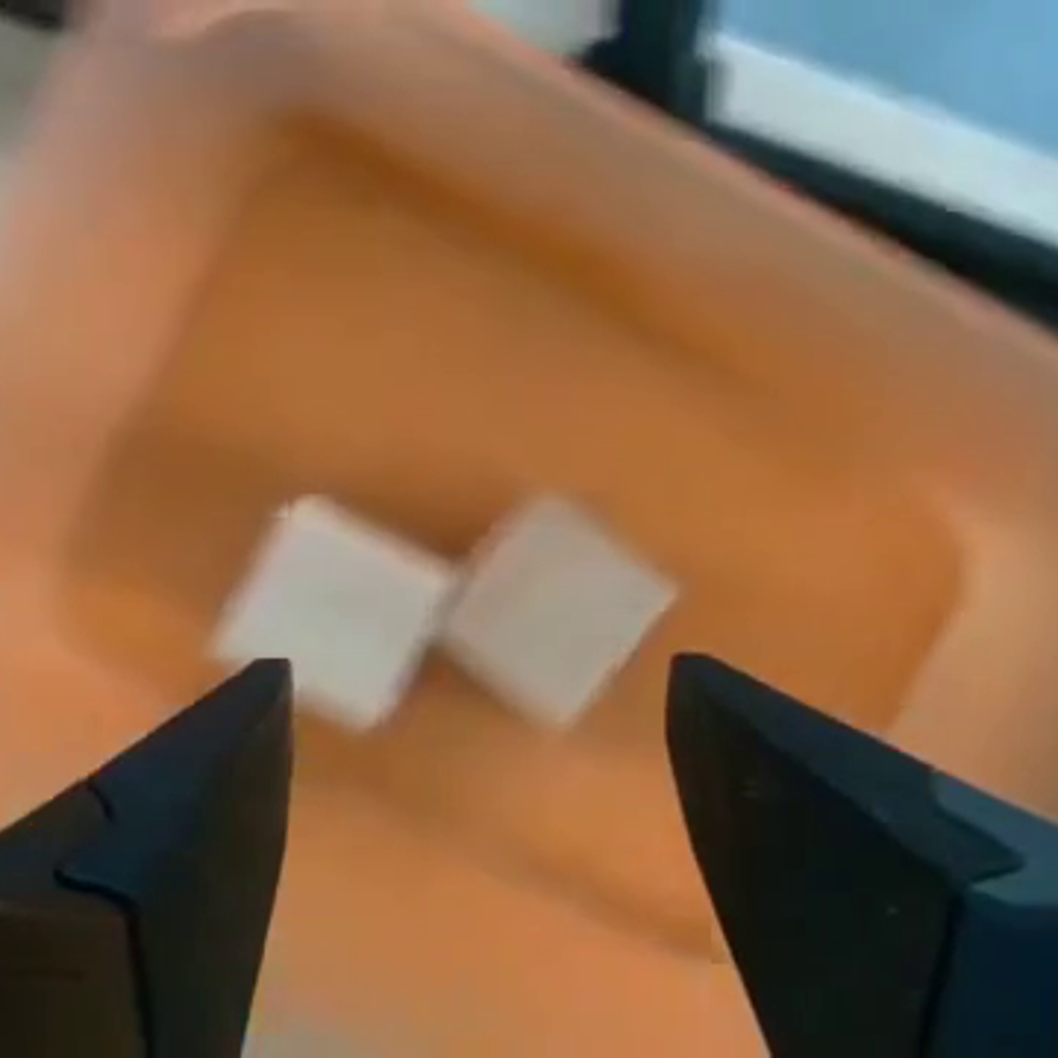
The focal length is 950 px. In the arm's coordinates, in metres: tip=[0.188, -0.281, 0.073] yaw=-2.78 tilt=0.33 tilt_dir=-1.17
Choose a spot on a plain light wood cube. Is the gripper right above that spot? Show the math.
Plain light wood cube: at (339, 601)
Going straight down, the gripper lands at: (460, 623)
Gap right in the image ≈ -0.021 m
Gap up in the image ≈ 0.004 m
Image right, in the arm's axes = (cos(yaw), sin(yaw)) = (cos(-2.78), sin(-2.78)) = (-0.935, -0.354)
Image up, in the arm's axes = (-sin(yaw), cos(yaw)) = (0.354, -0.935)
Move = gap right × image right + gap up × image up = -0.021 × (-0.935, -0.354) + 0.004 × (0.354, -0.935) = (0.021, 0.004) m
Target = tip + move = (0.188, -0.281) + (0.021, 0.004) = (0.209, -0.277) m
Length of the move = √(0.021² + 0.004²) = 0.021 m
Lined up (within 0.02 m)? 0.021 ≥ 0.02, so no
